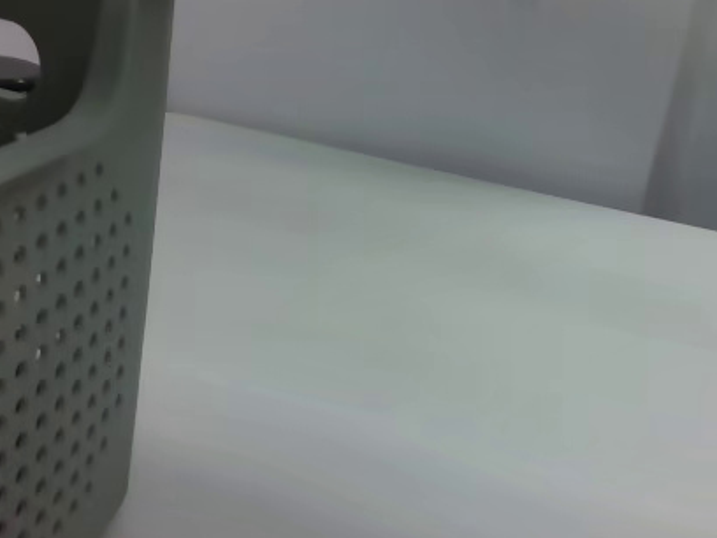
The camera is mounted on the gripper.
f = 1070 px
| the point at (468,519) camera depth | 40.2 cm. |
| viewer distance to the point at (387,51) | 82.9 cm. |
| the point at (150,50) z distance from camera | 29.4 cm. |
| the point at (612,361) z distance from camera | 54.8 cm. |
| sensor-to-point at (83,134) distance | 25.7 cm. |
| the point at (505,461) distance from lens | 44.3 cm. |
